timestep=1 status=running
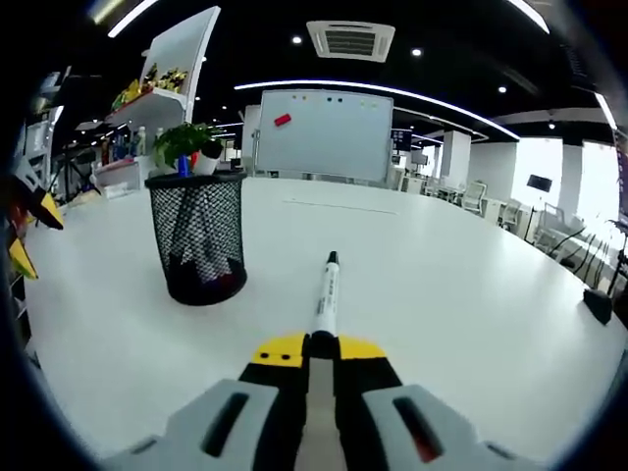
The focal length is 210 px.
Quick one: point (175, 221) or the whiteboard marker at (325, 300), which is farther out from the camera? the whiteboard marker at (325, 300)
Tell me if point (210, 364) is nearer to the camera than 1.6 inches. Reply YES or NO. NO
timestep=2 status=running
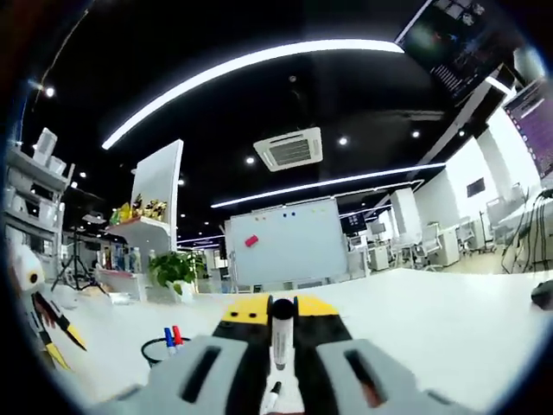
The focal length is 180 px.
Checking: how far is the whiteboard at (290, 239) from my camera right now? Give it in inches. about 54.7 inches
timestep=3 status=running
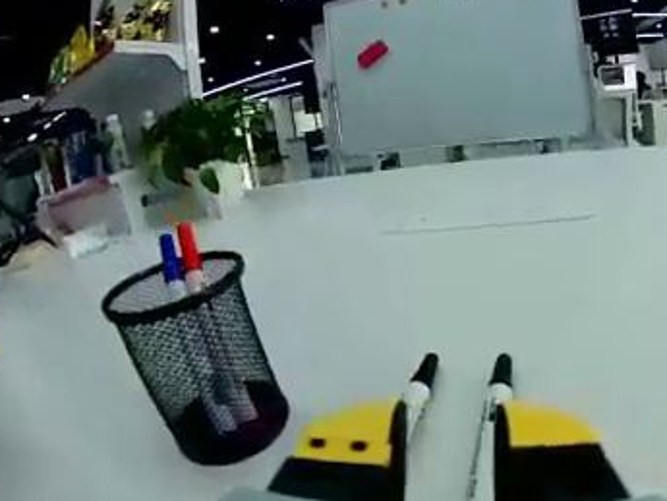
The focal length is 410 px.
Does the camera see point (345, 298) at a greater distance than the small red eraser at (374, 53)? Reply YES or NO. NO
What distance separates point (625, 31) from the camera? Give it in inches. about 84.4 inches
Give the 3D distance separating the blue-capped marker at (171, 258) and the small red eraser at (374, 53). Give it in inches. about 49.8 inches
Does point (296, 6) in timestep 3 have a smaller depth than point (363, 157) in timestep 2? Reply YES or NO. NO
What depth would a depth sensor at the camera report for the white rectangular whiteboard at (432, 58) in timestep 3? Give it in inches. about 47.5 inches
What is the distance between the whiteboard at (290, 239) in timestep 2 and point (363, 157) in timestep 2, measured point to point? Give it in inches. about 120.6 inches
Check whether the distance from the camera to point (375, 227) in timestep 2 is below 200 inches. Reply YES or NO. NO
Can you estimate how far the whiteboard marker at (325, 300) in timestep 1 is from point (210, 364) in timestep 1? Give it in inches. about 3.6 inches
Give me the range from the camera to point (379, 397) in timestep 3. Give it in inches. about 9.2 inches
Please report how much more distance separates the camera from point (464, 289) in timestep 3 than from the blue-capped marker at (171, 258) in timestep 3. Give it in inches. about 3.9 inches
